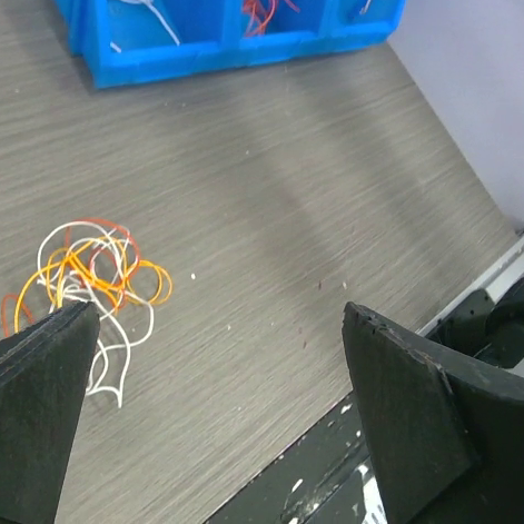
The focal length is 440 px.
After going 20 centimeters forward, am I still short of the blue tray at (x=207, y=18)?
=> yes
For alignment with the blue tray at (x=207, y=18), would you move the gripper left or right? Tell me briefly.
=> Horizontally, the blue tray at (x=207, y=18) is offset from the gripper to the left.
